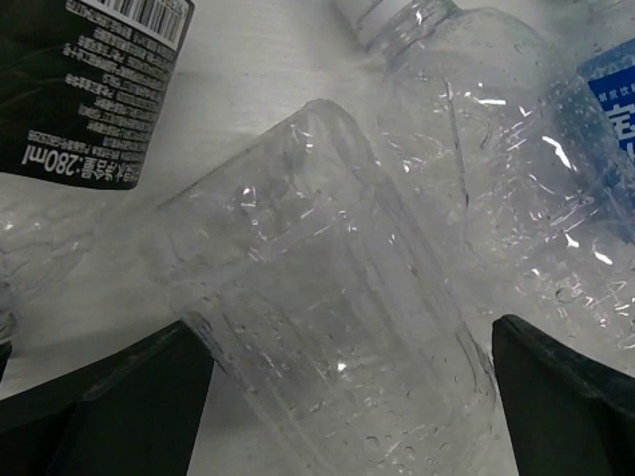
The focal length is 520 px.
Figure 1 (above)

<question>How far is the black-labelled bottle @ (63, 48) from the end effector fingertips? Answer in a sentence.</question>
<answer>Measured from the fingertips, the black-labelled bottle @ (63, 48) is 9.4 centimetres away.</answer>
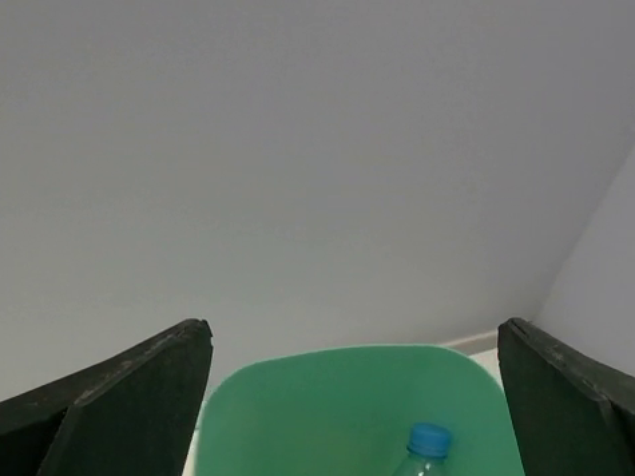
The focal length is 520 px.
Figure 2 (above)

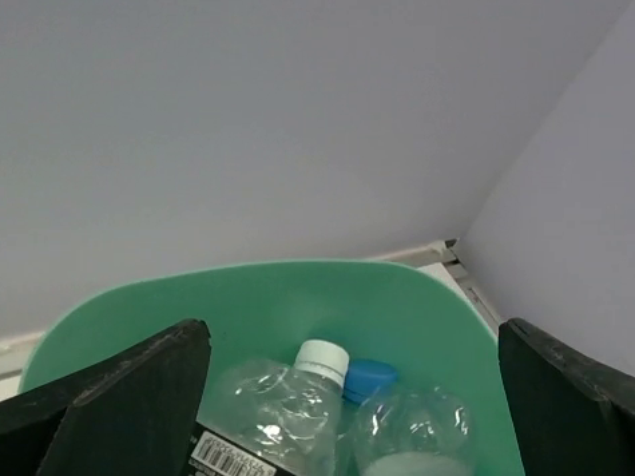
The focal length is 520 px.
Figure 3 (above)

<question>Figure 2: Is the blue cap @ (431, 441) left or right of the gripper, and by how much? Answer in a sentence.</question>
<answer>Taken left-right from the claw, the blue cap @ (431, 441) is located 5.0 centimetres to the right.</answer>
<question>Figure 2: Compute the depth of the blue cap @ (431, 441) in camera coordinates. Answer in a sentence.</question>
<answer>The distance from the camera to the blue cap @ (431, 441) is 39.9 centimetres.</answer>
